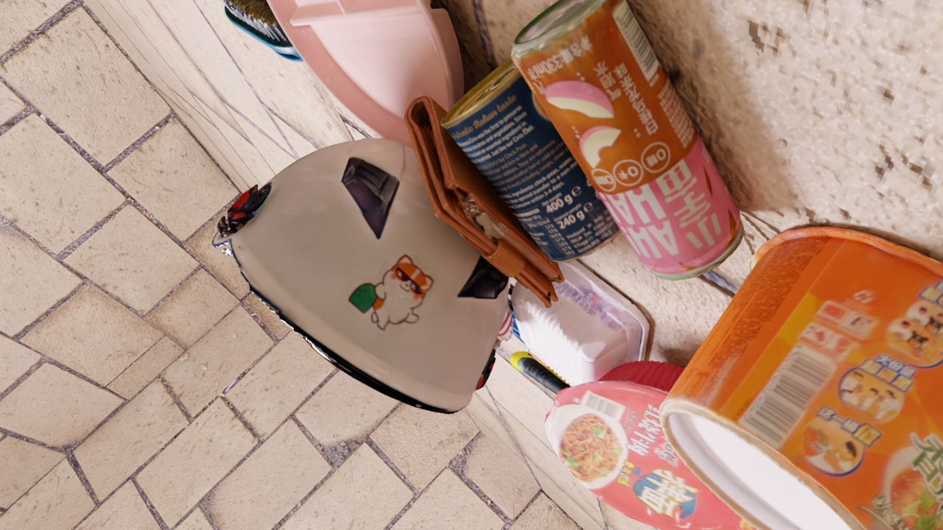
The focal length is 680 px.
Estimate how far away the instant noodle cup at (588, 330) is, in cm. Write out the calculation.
Edges: (516, 285), (617, 365)
True size ≈ 12.5 cm
Size in pixels = √((617 − 516)² + (365 − 285)²) = 129 px
Depth = focal length × true size ÷ size in pixels = 680 × 12.5 ÷ 129 = 65.9 cm
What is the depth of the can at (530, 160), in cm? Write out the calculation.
Edges: (475, 85), (588, 254)
True size ≈ 12.1 cm
Size in pixels = √((588 − 475)² + (254 − 85)²) = 203 px
Depth = focal length × true size ÷ size in pixels = 680 × 12.1 ÷ 203 = 40.5 cm
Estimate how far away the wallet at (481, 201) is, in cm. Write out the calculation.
Edges: (405, 112), (548, 307)
True size ≈ 16.0 cm
Size in pixels = √((548 − 405)² + (307 − 112)²) = 242 px
Depth = focal length × true size ÷ size in pixels = 680 × 16.0 ÷ 242 = 45.0 cm
